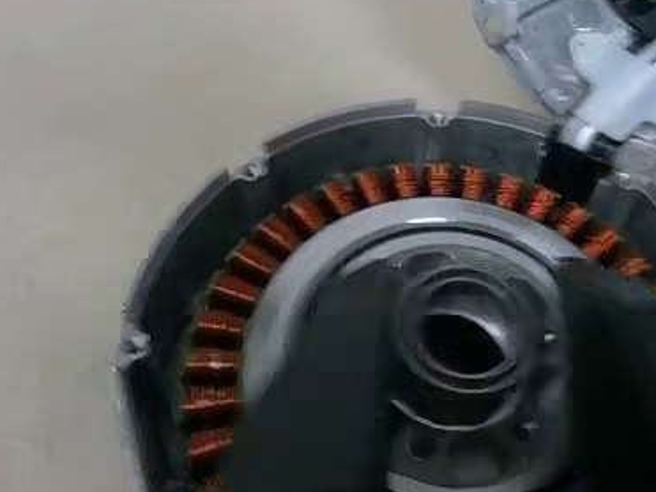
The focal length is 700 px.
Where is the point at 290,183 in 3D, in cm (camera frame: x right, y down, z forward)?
(-0.6, -1.0, 11.7)

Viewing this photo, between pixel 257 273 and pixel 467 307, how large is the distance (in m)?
0.032

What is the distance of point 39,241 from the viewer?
0.459 feet

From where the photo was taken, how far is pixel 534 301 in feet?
0.326

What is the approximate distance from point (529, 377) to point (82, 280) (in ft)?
0.277

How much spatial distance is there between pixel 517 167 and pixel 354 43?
6.5 cm

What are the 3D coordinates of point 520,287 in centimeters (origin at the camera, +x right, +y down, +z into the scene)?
(2.8, 0.6, 10.1)

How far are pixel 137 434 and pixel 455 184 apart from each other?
0.064 meters

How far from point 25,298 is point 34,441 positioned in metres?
0.027

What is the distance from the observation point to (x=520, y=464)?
0.088 metres

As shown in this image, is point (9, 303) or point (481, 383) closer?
point (481, 383)

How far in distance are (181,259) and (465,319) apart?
0.139 feet

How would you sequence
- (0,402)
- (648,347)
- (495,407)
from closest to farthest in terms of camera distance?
(648,347) < (495,407) < (0,402)

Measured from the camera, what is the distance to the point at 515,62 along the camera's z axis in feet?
0.380

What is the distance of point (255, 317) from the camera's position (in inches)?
4.08

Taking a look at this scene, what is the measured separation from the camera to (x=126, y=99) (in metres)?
0.159

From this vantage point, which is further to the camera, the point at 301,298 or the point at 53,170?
the point at 53,170

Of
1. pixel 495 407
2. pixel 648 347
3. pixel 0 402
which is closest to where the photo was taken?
pixel 648 347

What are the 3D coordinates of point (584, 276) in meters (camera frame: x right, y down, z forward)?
(0.032, 0.004, 0.086)

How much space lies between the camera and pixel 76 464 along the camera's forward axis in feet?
0.387

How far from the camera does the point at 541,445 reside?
89 millimetres

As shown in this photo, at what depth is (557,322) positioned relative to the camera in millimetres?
97
